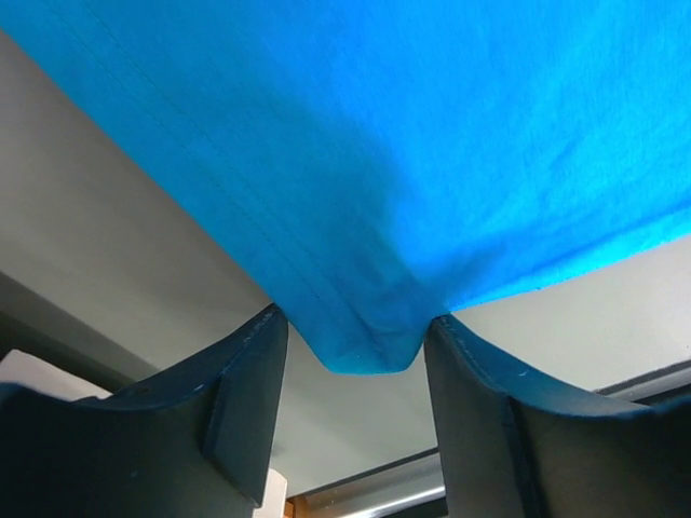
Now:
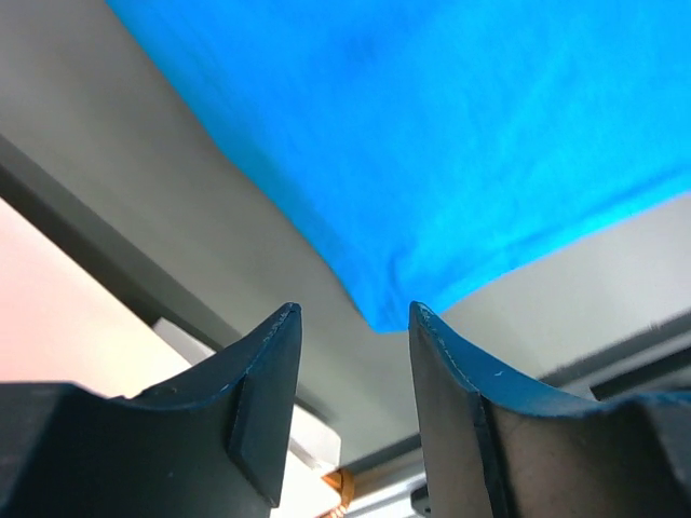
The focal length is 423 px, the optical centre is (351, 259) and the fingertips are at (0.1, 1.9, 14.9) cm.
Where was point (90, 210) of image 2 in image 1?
out of view
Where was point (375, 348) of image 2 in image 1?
[329, 387]
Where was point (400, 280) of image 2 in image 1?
[369, 312]
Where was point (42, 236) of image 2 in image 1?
out of view
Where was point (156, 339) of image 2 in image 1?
out of view
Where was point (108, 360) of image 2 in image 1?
out of view
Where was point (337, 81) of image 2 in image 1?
out of view
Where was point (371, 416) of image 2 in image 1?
[328, 449]
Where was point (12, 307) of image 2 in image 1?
out of view
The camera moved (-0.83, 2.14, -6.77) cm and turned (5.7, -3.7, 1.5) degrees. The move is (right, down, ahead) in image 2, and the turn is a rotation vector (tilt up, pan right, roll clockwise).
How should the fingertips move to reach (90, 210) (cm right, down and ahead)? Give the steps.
In image 1: out of view, so can't triangulate
Depth ~ 19.7 cm
Right of the camera = (x - centre x) * depth / focal length = (90 - 351) * 19.7 / 423 = -12.2 cm
Down from the camera = (y - centre y) * depth / focal length = (210 - 259) * 19.7 / 423 = -2.3 cm
Offset = (right, down, depth) - fingertips = (-12.2, -2.3, 19.7) - (0.1, 1.9, 14.9) = (-12.3, -4.2, 4.8) cm
Between the fingers? no
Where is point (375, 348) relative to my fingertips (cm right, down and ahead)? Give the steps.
In image 1: (329, 387)
Lens distortion: small
Without the rotation = (329, 387) rotated by (-5.7, 3.7, -1.5) degrees = (360, 435)
Parallax in y = 435 - 348 = 87 px
Pixels from centre = 435 - 259 = 176 px
Depth = (focal length * move down - pixels from centre * move ahead) / parallax = (423 * 2.14 - 176 * (-6.77)) / 87 = (905.22 - (-1191.52)) / 87 = 2096.74 / 87 = 24.1 cm
Right of the camera = (x - centre x) * depth / focal length = (375 - 351) * 24.1 / 423 = 1.4 cm
Down from the camera = (y - centre y) * depth / focal length = (348 - 259) * 24.1 / 423 = 5.1 cm
Offset = (right, down, depth) - fingertips = (1.4, 5.1, 24.1) - (0.1, 1.9, 14.9) = (1.3, 3.2, 9.2) cm
Between the fingers? no
